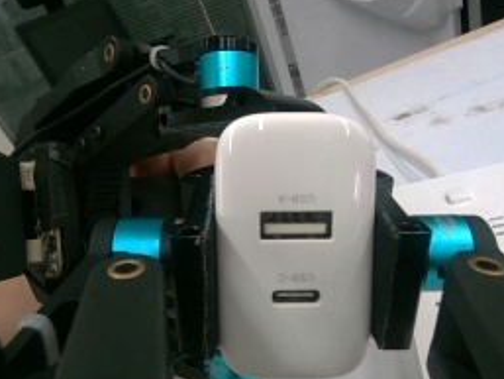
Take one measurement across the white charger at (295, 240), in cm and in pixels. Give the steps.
Actual size ≈ 5.8 cm
Edges: (295, 114), (295, 378)
Size in pixels = 378 - 114 = 264 px
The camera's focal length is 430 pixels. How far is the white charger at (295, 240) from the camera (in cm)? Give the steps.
Depth = focal length · actual size / size in pixels = 430 · 5.8 / 264 = 9.4 cm
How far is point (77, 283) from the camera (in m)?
0.081
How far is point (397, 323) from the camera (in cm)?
9.1
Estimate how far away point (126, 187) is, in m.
0.160
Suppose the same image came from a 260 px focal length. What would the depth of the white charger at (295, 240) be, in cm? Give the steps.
Depth = focal length · actual size / size in pixels = 260 · 5.8 / 264 = 5.7 cm
